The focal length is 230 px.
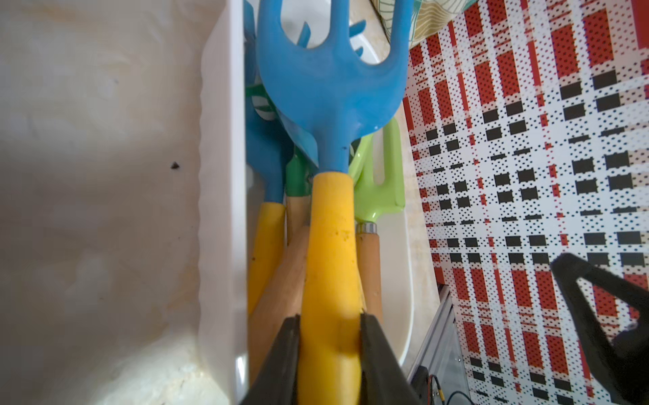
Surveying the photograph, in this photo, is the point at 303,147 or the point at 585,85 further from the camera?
the point at 585,85

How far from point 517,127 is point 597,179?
13.2 centimetres

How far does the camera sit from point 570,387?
0.415 m

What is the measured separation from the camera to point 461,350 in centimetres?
51.7

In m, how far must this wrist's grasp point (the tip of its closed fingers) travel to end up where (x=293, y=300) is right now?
0.030

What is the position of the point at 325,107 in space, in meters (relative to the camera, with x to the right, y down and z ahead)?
(-0.001, -0.038, 0.101)

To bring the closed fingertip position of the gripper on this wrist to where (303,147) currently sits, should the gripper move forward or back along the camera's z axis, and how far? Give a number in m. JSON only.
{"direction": "forward", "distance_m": 0.024}

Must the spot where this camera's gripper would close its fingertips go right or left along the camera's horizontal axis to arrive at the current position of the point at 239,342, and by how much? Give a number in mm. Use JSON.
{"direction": "left", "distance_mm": 31}

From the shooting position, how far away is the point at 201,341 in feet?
0.403

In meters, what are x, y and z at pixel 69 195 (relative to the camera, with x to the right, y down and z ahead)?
(-0.109, -0.002, 0.096)

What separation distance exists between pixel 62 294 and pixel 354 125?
0.453 ft

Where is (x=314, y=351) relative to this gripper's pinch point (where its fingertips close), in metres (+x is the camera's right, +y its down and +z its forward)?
(-0.004, -0.005, -0.023)

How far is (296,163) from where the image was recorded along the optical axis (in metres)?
0.147

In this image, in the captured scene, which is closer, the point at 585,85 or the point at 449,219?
the point at 585,85

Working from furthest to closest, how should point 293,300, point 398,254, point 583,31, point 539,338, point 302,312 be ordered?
point 539,338
point 583,31
point 398,254
point 293,300
point 302,312

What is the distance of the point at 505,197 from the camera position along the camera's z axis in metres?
0.423

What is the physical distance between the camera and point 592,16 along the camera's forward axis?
327 millimetres

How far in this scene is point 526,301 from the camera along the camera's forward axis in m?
0.432

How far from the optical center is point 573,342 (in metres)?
0.402

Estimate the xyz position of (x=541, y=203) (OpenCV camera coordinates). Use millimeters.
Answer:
(369, 5, 394)

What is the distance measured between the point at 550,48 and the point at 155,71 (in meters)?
0.526

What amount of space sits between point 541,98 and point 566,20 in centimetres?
10.3

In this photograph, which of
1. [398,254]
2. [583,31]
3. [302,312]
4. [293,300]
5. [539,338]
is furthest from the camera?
[539,338]

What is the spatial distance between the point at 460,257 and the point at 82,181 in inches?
22.20

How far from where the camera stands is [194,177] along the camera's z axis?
13.4cm

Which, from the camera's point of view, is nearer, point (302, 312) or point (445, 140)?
point (302, 312)

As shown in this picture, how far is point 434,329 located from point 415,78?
46.7 cm
